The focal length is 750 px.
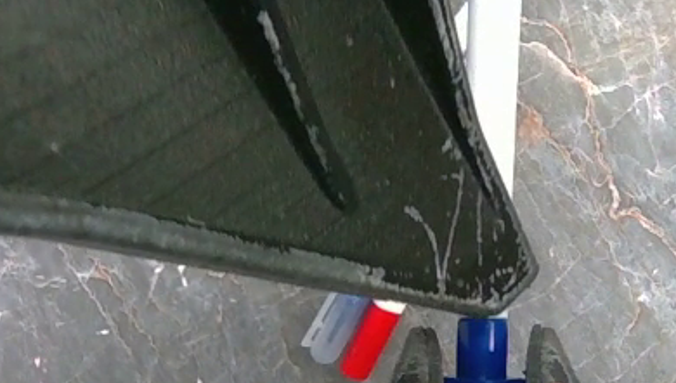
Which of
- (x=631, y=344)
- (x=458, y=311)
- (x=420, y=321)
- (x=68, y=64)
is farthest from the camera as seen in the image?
(x=420, y=321)

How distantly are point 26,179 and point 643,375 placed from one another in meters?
0.245

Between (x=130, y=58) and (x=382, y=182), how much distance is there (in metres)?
0.034

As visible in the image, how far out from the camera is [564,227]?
277 mm

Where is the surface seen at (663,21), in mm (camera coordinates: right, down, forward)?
(122, -65, 271)

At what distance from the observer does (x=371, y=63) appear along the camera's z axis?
100mm

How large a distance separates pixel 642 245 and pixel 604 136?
0.145ft

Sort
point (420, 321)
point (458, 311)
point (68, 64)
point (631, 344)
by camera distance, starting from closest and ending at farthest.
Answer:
point (68, 64) → point (458, 311) → point (631, 344) → point (420, 321)

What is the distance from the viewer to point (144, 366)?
0.325 meters

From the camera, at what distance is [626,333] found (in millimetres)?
267

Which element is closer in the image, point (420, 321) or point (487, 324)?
point (487, 324)

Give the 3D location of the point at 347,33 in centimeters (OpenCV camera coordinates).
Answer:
(0.2, -2.0, 9.8)

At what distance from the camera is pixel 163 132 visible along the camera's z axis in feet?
0.284

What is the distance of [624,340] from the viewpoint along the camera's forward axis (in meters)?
0.267

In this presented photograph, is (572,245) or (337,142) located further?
(572,245)

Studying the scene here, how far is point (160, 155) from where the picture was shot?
0.283ft

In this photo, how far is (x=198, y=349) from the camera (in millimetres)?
319

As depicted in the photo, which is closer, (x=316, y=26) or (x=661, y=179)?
(x=316, y=26)

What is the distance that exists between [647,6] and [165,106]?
0.781 feet

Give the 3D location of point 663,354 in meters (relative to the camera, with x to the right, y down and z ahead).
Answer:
(0.122, 0.061, 0.263)

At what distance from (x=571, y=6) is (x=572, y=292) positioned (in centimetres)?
11.0

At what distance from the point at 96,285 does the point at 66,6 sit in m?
0.268

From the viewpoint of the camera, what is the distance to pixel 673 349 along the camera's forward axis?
262 mm
